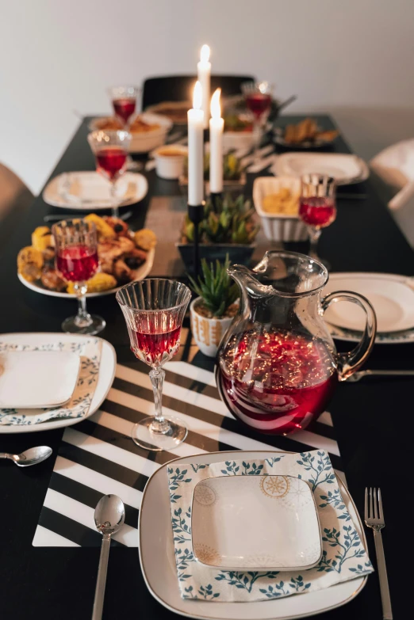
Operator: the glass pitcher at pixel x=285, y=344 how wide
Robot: Around 17.8 centimetres across.
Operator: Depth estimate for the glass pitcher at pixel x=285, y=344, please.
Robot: 114.2 centimetres.
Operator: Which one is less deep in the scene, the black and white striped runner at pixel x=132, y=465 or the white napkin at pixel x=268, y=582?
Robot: The nearer one is the white napkin.
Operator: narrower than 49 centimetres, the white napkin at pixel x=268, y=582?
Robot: Yes
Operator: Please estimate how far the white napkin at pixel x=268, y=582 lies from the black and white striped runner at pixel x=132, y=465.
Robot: Roughly 24.3 centimetres in a straight line.
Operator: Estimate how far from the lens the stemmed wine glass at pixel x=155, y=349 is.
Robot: That's 114.6 centimetres.
